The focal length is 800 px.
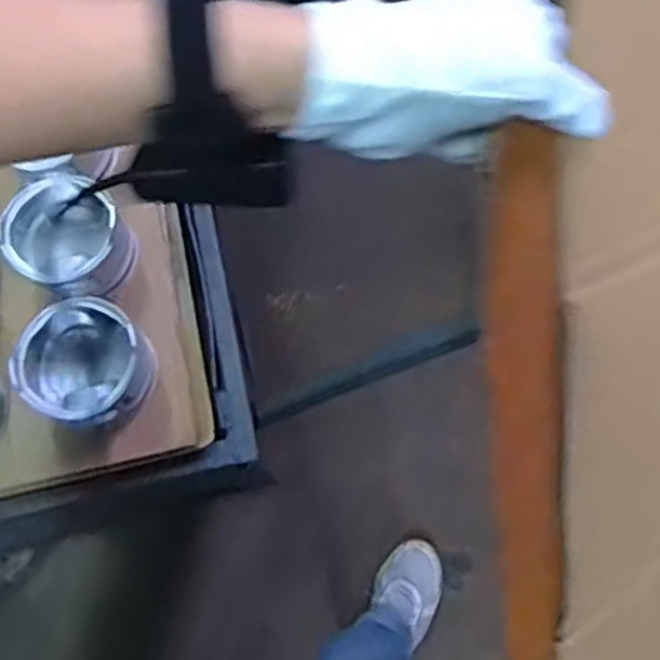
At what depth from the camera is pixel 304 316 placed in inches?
60.02

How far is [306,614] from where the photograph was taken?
52.91 inches

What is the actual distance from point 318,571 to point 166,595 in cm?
24.6

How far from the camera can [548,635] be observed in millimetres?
442

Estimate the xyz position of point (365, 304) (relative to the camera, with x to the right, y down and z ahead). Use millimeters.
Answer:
(67, -54, 1520)

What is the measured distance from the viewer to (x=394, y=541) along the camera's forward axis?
1.347m

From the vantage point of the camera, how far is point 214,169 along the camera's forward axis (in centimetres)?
32.7

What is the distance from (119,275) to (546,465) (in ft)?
1.586

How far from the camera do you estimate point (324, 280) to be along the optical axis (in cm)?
151.1

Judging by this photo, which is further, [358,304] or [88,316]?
[358,304]

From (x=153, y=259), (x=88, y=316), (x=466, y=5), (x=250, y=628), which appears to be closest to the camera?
(x=466, y=5)

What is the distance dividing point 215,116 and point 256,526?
3.749ft

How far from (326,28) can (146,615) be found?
4.107 ft

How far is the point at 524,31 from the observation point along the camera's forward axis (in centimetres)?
28.3

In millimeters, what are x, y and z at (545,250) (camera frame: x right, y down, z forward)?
(94, -36, 348)

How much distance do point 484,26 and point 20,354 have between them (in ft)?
1.721

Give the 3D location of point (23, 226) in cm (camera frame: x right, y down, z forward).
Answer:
(-28.3, -9.7, 73.0)

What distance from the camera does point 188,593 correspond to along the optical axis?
1363mm

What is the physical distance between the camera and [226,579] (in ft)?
4.484

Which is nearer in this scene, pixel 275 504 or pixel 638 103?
pixel 638 103

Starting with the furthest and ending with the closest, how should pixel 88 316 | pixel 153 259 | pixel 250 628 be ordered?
pixel 250 628 → pixel 153 259 → pixel 88 316

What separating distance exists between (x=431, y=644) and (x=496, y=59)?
1.176 meters

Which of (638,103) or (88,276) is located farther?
(638,103)
